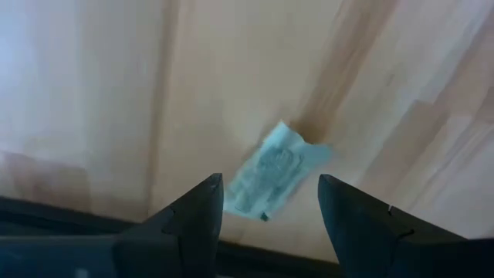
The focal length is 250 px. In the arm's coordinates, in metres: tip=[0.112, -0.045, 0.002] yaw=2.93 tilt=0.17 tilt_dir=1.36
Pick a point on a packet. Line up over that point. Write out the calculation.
Packet: at (272, 171)
Going straight down, the gripper lands at: (270, 172)
Offset right in the image ≈ 0.001 m
Offset up in the image ≈ 0.000 m
Image right, in the arm's axes = (cos(yaw), sin(yaw)) = (cos(2.93), sin(2.93)) = (-0.978, 0.210)
Image up, in the arm's axes = (-sin(yaw), cos(yaw)) = (-0.210, -0.978)
Move = offset right · image right + offset up · image up = 0.001 · (-0.978, 0.210) + 0.000 · (-0.210, -0.978) = (-0.001, 0.000) m
New position = tip + move = (0.112, -0.045) + (-0.001, 0.000) = (0.111, -0.045) m
Distance to move = √((-0.001)² + 0.000²) = 0.001 m
Lined up already (within 0.02 m)? 0.001 < 0.02, so yes
